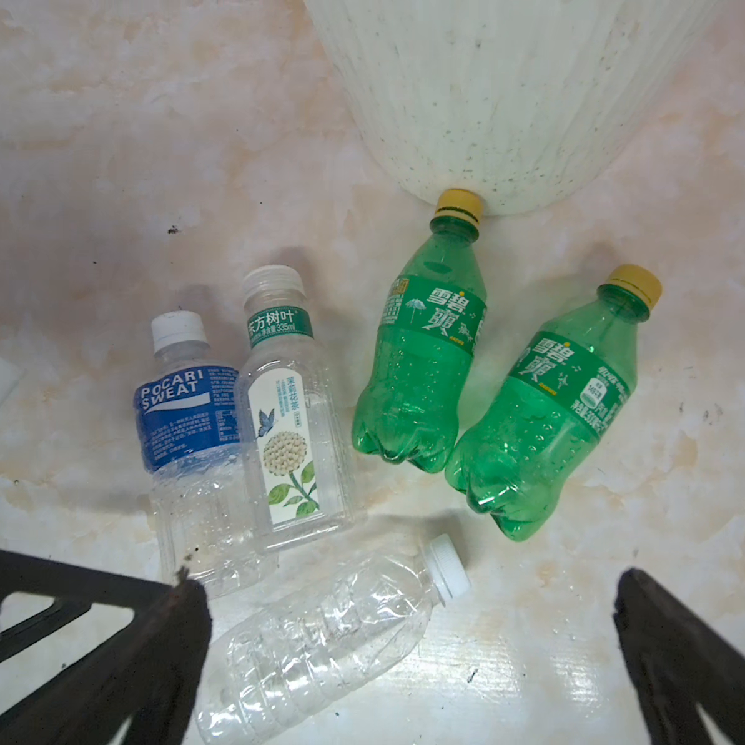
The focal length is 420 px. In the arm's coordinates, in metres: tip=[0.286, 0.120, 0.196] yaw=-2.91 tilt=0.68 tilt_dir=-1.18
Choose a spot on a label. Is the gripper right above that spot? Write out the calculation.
Label: pixel (185, 409)
Going straight down, the gripper lands at: (444, 500)
Gap right in the picture ≈ -0.144 m
Gap up in the picture ≈ 0.053 m
Picture right, in the arm's axes = (cos(yaw), sin(yaw)) = (cos(-2.91), sin(-2.91)) = (-0.973, -0.230)
Picture up, in the arm's axes = (-sin(yaw), cos(yaw)) = (0.230, -0.973)
Move = gap right × picture right + gap up × picture up = -0.144 × (-0.973, -0.230) + 0.053 × (0.230, -0.973) = (0.152, -0.018) m
Goal = tip + move = (0.286, 0.120) + (0.152, -0.018) = (0.438, 0.102) m
Length of the move = √(0.152² + (-0.018)²) = 0.153 m
Lined up (within 0.02 m)? 0.153 ≥ 0.02, so no
